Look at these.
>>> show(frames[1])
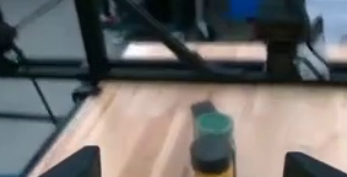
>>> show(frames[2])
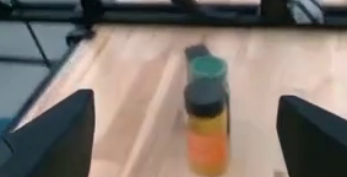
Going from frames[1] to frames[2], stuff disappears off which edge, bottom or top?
top

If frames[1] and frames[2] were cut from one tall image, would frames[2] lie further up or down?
down

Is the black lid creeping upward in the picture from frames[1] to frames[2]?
yes

